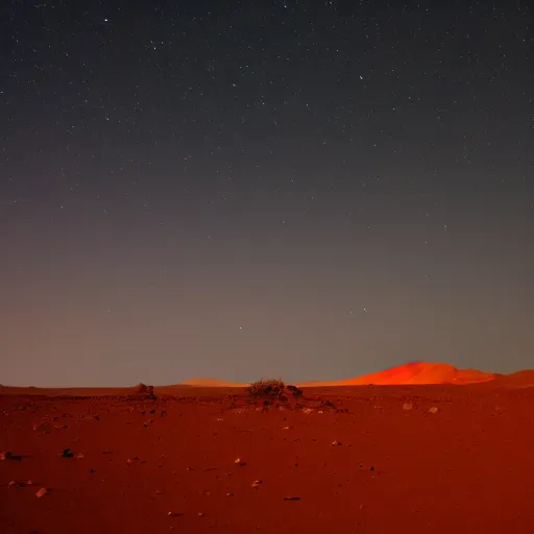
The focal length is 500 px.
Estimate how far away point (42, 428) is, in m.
10.51
